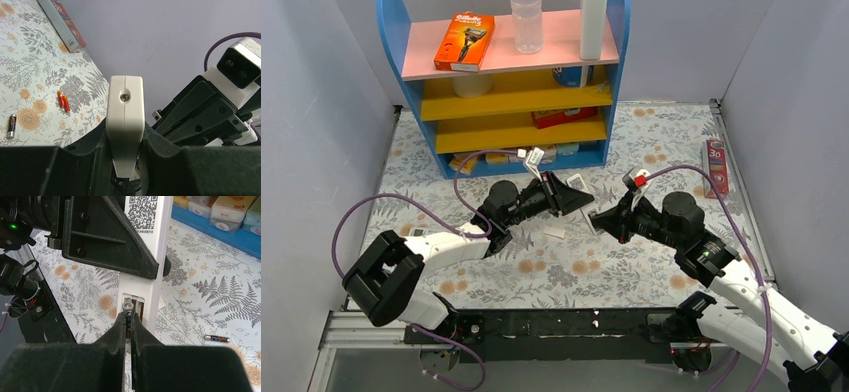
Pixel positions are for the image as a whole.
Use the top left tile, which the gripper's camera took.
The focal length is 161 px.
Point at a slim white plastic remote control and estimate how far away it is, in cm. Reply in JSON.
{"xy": [125, 122], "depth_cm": 7.7}
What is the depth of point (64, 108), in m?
0.401
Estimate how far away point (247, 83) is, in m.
0.174
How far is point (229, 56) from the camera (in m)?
0.173
